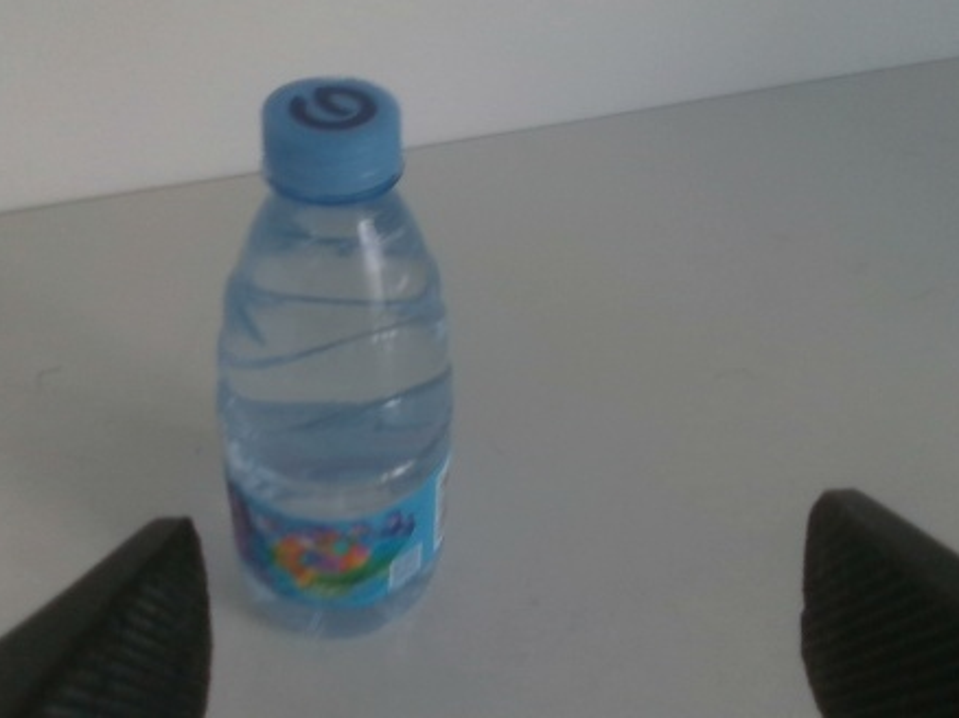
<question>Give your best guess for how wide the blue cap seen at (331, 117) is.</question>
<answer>3.0 centimetres</answer>
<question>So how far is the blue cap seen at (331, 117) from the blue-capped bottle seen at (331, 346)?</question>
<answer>5.6 centimetres</answer>
